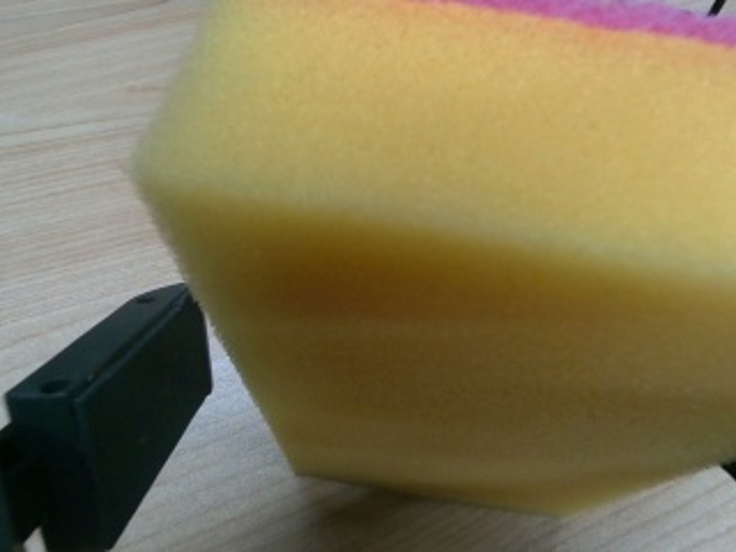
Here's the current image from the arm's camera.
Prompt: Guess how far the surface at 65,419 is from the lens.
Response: 6.1 cm.

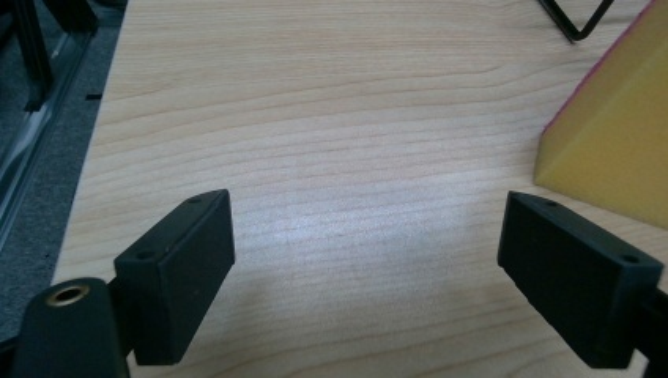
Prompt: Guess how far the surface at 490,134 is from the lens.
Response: 14.7 cm.

